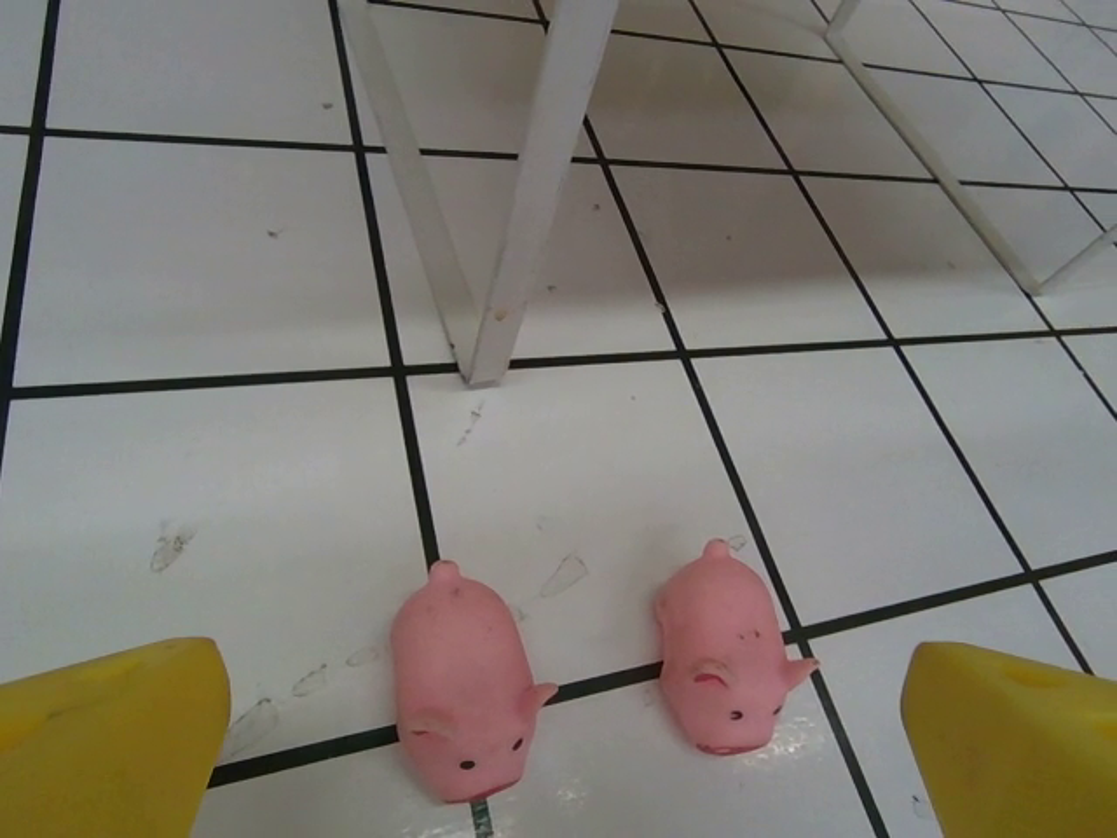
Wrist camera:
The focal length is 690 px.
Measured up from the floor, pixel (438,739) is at 23 mm.
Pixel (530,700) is 25 mm above the floor.
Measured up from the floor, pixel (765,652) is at 25 mm.
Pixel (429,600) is 24 mm above the floor.
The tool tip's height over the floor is 82 mm.
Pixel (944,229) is 0 mm above the floor.
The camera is 175 mm above the floor.
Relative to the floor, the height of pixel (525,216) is 69 mm.
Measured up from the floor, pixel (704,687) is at 21 mm.
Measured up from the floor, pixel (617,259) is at 0 mm.
